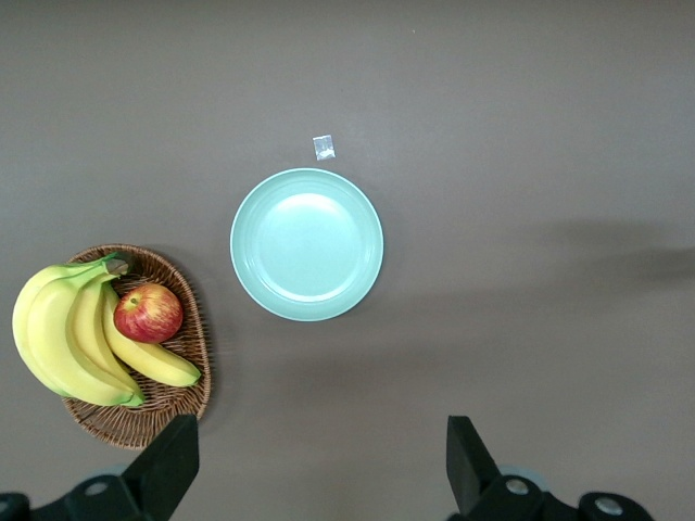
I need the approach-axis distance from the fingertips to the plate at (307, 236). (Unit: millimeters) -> 402 mm
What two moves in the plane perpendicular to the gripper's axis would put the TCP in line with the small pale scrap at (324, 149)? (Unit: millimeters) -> left by 26 mm, up by 180 mm
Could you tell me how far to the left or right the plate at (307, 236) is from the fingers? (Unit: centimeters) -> left by 4.7 cm
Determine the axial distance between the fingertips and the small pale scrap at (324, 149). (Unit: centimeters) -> 40.6 cm
